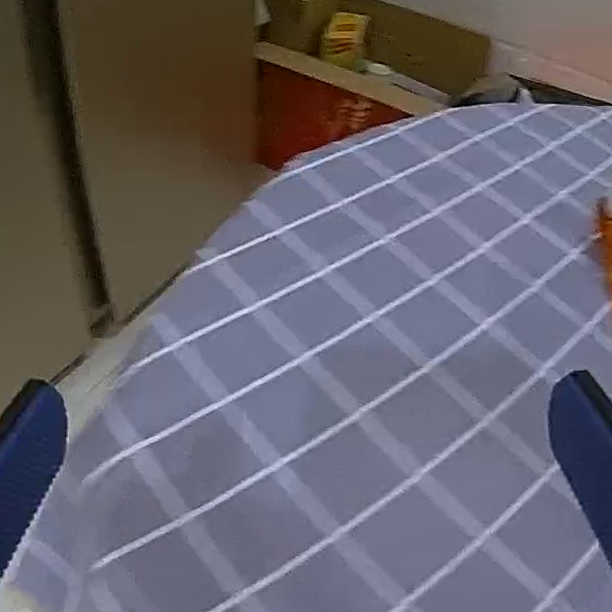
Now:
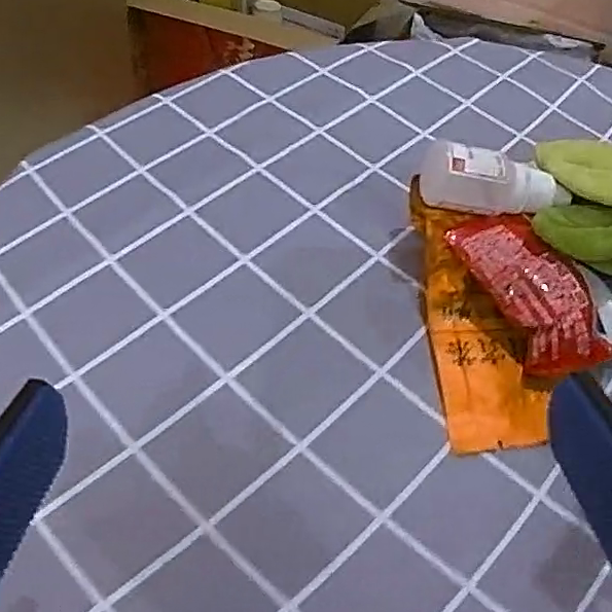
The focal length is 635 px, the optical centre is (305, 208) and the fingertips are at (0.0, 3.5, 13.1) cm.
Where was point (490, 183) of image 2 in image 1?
out of view
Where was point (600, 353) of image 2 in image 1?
out of view
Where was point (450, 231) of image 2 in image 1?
out of view
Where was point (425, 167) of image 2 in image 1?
[611, 191]
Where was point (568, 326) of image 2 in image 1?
out of view
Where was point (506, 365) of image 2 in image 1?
out of view
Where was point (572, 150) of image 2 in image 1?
out of view
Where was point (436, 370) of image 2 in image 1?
out of view
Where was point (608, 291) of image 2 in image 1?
out of view
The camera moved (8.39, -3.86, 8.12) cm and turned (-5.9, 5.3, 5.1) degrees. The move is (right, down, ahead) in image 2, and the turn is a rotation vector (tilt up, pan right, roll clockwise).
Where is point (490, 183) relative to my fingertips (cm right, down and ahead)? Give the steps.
Match in image 1: out of view, so can't triangulate
Depth by eye ≈ 22.0 cm
Right of the camera ≈ 6.6 cm
Down from the camera ≈ -0.9 cm
Offset = (right, down, depth) - fingertips = (6.6, -0.9, 22.0) - (0.0, 3.5, 13.1) = (6.6, -4.4, 8.9) cm
Between the fingers? no
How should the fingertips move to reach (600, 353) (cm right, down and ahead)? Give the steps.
Match in image 1: out of view, so can't triangulate
Depth by eye ≈ 20.2 cm
Right of the camera ≈ 10.4 cm
Down from the camera ≈ 5.1 cm
Offset = (right, down, depth) - fingertips = (10.4, 5.1, 20.2) - (0.0, 3.5, 13.1) = (10.4, 1.6, 7.1) cm
Between the fingers? no
